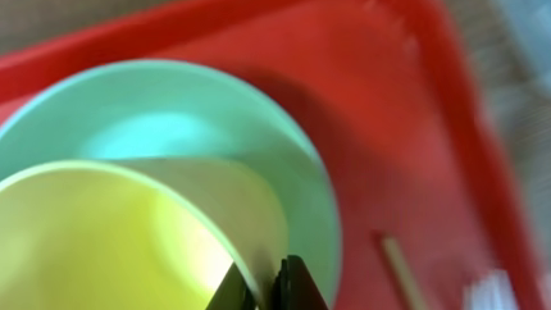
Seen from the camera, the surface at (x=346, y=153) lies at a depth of 7.6 inches.
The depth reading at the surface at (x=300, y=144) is 5.7 inches.
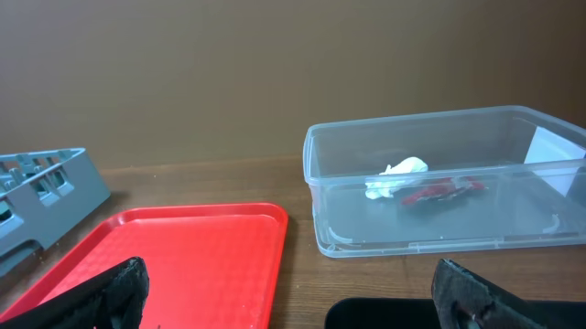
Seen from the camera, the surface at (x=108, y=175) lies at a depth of 26.8 inches.
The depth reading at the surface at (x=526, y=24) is 18.7 inches.
